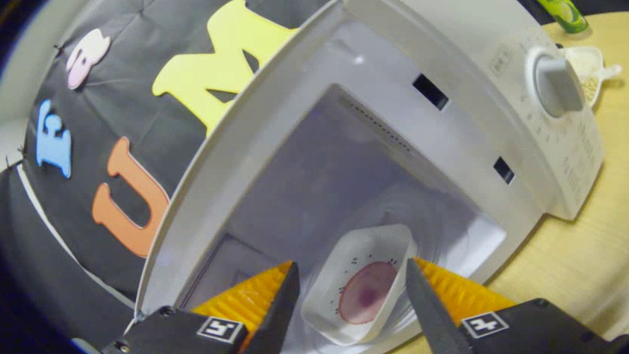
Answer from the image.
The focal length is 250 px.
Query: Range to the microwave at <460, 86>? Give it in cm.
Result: 9.4 cm
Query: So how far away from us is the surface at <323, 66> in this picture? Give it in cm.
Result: 9.9 cm
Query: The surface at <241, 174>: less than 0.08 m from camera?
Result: No
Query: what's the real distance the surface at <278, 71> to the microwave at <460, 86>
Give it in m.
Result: 0.087 m
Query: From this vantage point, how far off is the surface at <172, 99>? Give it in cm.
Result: 54.8 cm
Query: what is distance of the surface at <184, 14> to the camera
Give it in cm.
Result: 45.9 cm
